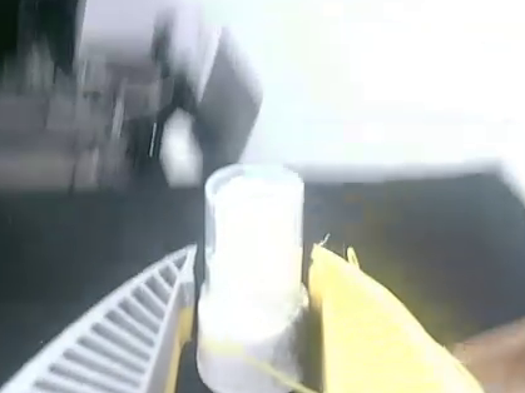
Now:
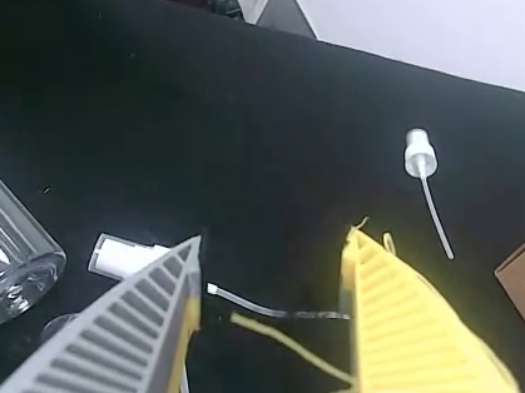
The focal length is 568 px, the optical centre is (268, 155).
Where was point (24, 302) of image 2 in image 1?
out of view
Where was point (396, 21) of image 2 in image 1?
[325, 79]
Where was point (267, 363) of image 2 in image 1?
out of view
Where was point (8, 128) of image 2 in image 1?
out of view
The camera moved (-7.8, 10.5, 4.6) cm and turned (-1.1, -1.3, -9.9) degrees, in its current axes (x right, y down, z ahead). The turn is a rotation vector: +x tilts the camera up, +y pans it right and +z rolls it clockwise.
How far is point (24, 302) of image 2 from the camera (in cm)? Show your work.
In image 1: out of view, so can't triangulate
Estimated depth: about 22.8 cm
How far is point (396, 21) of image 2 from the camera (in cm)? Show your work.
In image 1: (325, 79)
Lens distortion: small
With the camera's turn undone = (325, 79) rotated by (1.1, 1.3, 9.9) degrees = (351, 80)
Disparity in y = 80 - 21 = 59 px
Pixels from centre = 80 - 155 = -75 px
Depth = (focal length * move down - pixels from centre * move ahead) / disparity = (568 * 10.5 - (-75) * 4.6) / 59 = (5964 - (-345)) / 59 = 6309 / 59 = 106.9 cm
